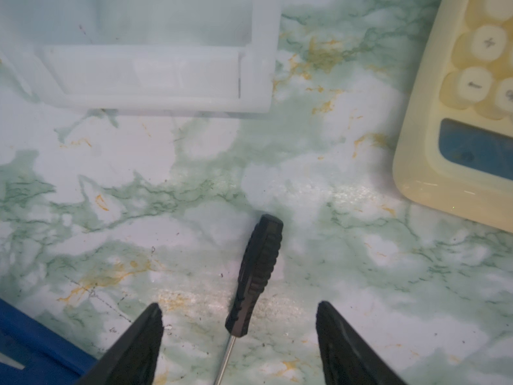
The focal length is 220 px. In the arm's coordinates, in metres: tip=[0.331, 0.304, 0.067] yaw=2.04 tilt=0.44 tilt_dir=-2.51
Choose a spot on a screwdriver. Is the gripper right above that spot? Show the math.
Screwdriver: pixel (260, 270)
Spot straight below the gripper: (236, 268)
Gap right in the image ≈ 0.015 m
Gap up in the image ≈ 0.003 m
Image right, in the arm's axes = (cos(yaw), sin(yaw)) = (cos(2.04), sin(2.04)) = (-0.452, 0.892)
Image up, in the arm's axes = (-sin(yaw), cos(yaw)) = (-0.892, -0.452)
Move = gap right × image right + gap up × image up = 0.015 × (-0.452, 0.892) + 0.003 × (-0.892, -0.452) = (-0.009, 0.012) m
Goal = tip + move = (0.331, 0.304) + (-0.009, 0.012) = (0.322, 0.316) m
Length of the move = √((-0.009)² + 0.012²) = 0.015 m
Lined up (within 0.02 m)? 0.015 < 0.02, so yes
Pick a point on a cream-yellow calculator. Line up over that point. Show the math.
Cream-yellow calculator: pixel (465, 118)
Spot straight below the gripper: (236, 268)
Gap right in the image ≈ 0.118 m
Gap up in the image ≈ 0.083 m
Image right, in the arm's axes = (cos(yaw), sin(yaw)) = (cos(2.04), sin(2.04)) = (-0.452, 0.892)
Image up, in the arm's axes = (-sin(yaw), cos(yaw)) = (-0.892, -0.452)
Move = gap right × image right + gap up × image up = 0.118 × (-0.452, 0.892) + 0.083 × (-0.892, -0.452) = (-0.127, 0.068) m
Goal = tip + move = (0.331, 0.304) + (-0.127, 0.068) = (0.204, 0.372) m
Length of the move = √((-0.127)² + 0.068²) = 0.144 m
Already lined up (within 0.02 m)? 0.144 ≥ 0.02, so no
